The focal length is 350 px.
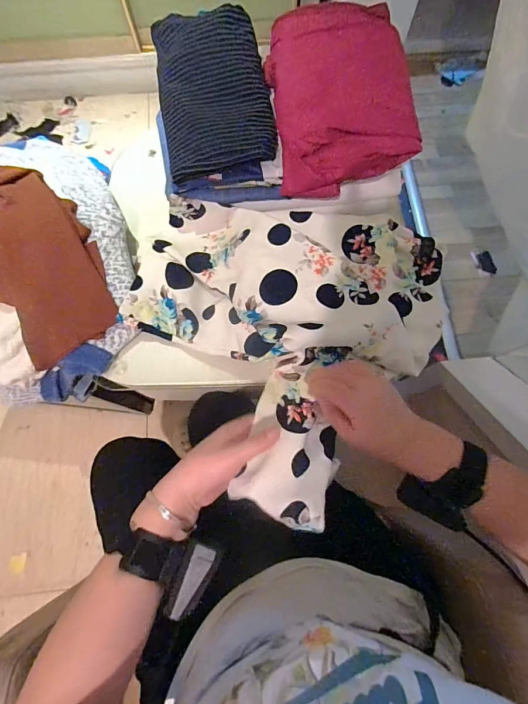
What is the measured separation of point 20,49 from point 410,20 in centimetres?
143.3

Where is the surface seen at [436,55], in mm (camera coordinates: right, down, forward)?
(636, -1093, 1277)

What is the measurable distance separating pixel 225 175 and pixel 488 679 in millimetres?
734

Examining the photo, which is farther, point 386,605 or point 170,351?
point 170,351

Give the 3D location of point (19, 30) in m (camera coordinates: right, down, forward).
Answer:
(-0.917, -1.208, 1.317)

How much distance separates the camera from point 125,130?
4.590ft

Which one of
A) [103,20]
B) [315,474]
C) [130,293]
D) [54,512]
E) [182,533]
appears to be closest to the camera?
[182,533]

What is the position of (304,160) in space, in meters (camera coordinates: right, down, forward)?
(0.056, -0.267, 0.484)

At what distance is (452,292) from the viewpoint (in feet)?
3.848

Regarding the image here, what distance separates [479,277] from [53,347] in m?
1.219

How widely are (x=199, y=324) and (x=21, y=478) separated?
2.982 feet

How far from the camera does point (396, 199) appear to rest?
60.5 centimetres

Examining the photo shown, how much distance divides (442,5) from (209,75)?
1230 millimetres

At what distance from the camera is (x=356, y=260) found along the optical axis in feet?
1.568

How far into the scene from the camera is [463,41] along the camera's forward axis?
120.5 centimetres

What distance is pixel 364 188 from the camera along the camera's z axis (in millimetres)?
597

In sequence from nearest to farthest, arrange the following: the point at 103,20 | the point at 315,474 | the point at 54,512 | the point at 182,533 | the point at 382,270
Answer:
the point at 182,533
the point at 315,474
the point at 382,270
the point at 54,512
the point at 103,20

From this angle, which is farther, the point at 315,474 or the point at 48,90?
the point at 48,90

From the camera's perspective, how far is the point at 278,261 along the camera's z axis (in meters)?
0.481

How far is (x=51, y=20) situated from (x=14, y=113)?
0.369 meters

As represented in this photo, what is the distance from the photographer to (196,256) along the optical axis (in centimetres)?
56.9

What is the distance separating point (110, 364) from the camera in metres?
0.565

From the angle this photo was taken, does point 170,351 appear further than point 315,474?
Yes
